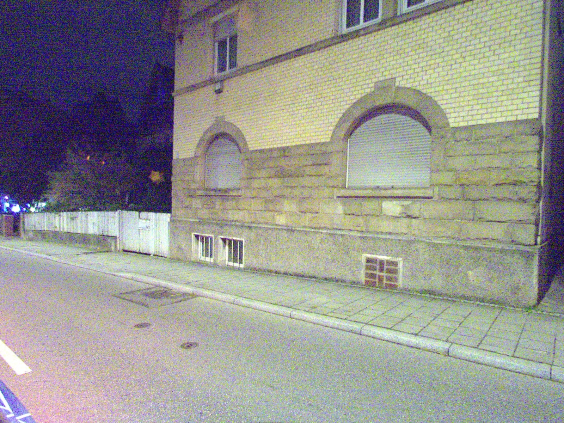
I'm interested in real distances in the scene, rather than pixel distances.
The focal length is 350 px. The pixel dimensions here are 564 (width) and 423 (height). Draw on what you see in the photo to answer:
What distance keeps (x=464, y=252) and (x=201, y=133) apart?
7321 millimetres

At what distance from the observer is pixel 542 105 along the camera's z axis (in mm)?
5041

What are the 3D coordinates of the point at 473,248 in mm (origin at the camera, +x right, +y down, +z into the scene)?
(2947, 553, 5497)

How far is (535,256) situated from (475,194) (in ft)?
3.72

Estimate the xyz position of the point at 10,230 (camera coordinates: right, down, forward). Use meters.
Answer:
(-19.35, 1.33, 24.61)

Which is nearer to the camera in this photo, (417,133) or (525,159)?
(525,159)

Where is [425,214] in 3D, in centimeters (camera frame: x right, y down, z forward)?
(242, 4, 601)

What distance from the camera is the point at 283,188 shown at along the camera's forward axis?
26.1 ft

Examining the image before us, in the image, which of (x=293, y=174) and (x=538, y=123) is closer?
(x=538, y=123)

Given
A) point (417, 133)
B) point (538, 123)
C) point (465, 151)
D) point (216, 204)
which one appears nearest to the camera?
point (538, 123)

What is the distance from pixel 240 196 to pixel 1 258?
10.2 meters

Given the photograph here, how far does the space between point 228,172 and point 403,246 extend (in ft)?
16.9

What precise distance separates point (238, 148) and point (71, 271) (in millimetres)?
5563

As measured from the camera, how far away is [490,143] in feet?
17.6

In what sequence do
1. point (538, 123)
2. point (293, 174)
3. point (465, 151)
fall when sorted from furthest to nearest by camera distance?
point (293, 174) → point (465, 151) → point (538, 123)

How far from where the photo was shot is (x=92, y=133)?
3793 cm

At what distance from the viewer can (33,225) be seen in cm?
1998

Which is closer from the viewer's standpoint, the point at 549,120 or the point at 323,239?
the point at 549,120

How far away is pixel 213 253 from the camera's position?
373 inches

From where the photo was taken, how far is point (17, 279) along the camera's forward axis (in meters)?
8.14

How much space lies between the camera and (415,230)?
240 inches

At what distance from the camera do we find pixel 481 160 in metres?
5.45

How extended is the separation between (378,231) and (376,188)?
0.78 meters
